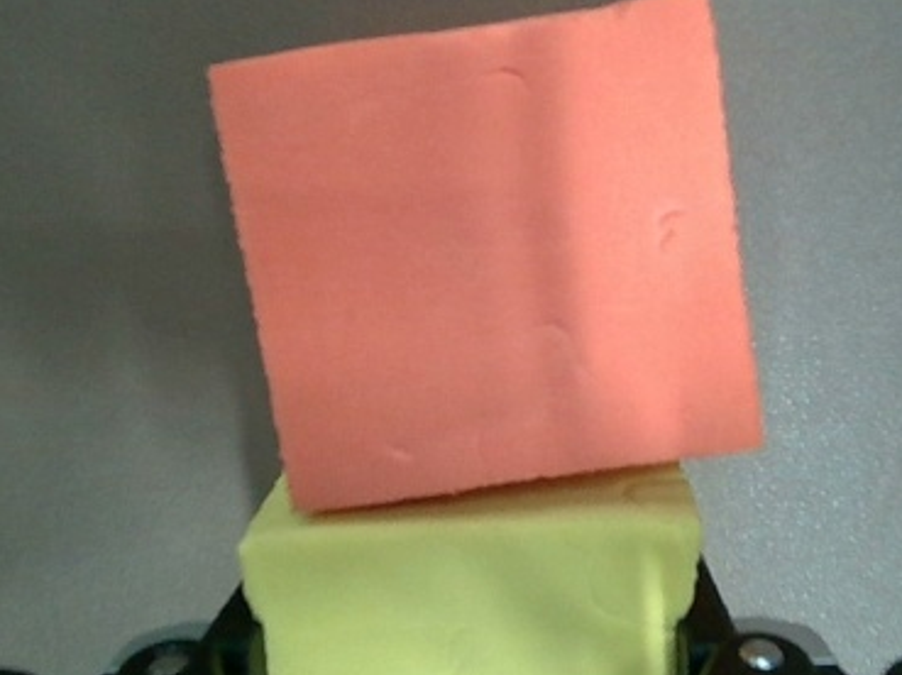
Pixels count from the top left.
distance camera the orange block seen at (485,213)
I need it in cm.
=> 11.8
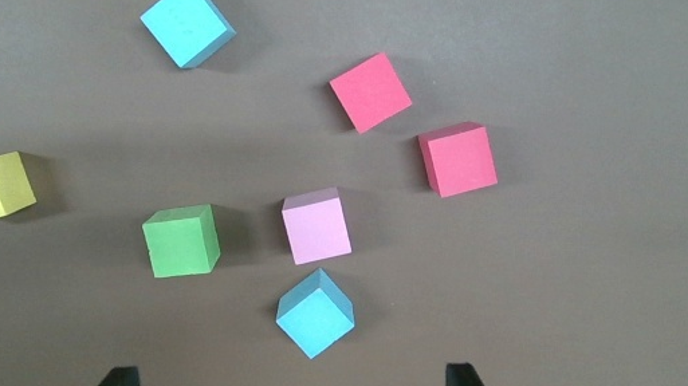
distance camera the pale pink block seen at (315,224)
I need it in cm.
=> 52.5
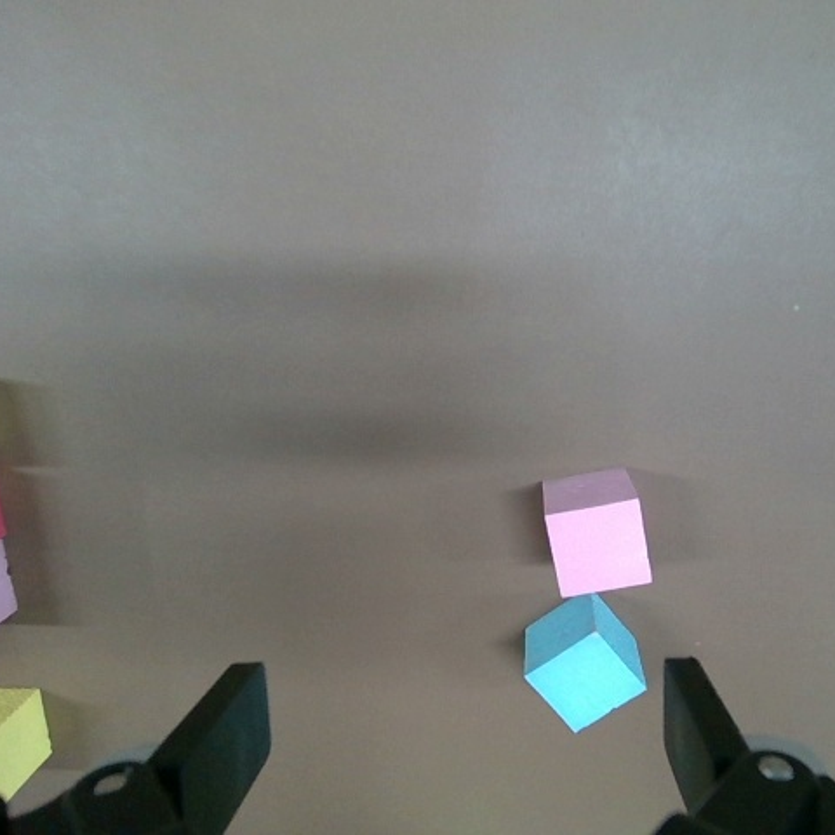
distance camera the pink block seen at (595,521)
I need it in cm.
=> 42.0
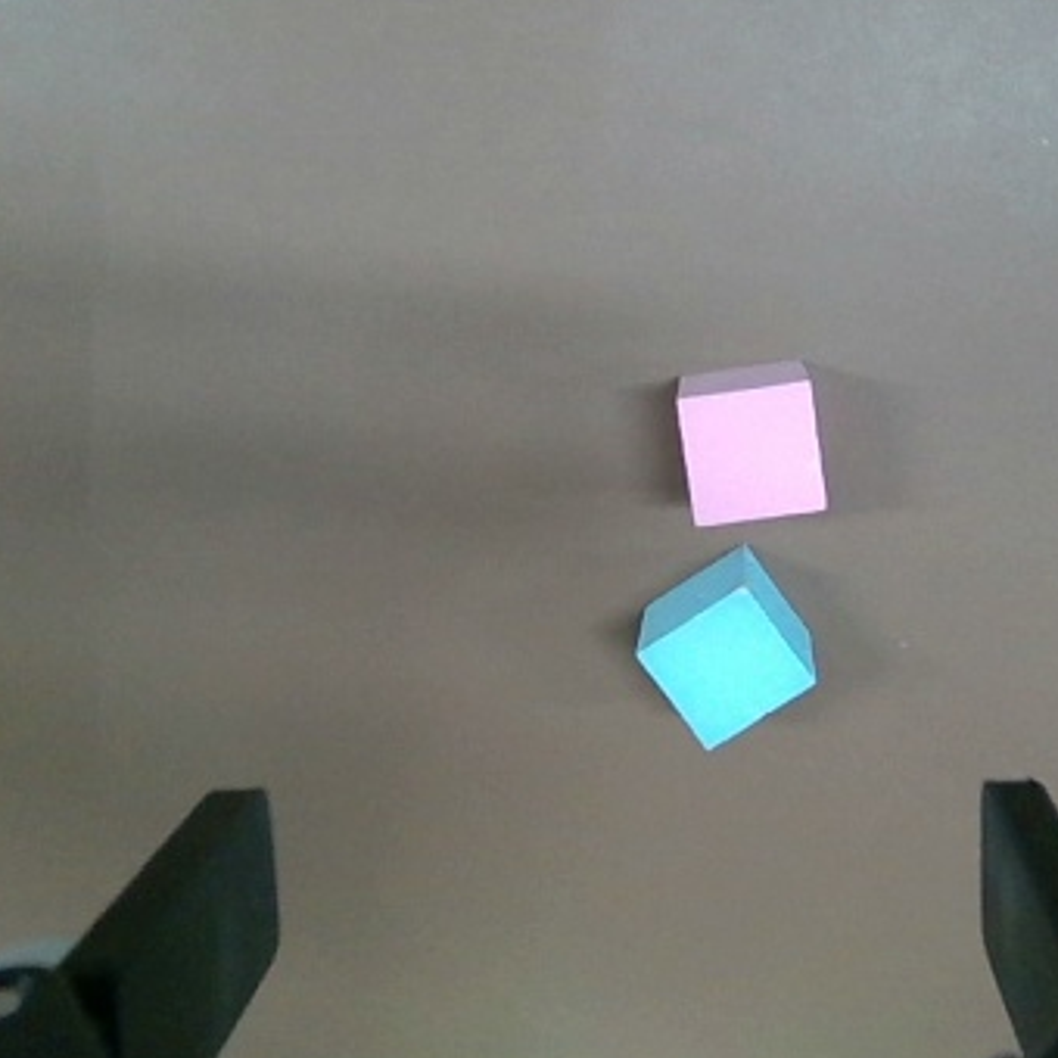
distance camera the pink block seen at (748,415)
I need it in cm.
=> 53.0
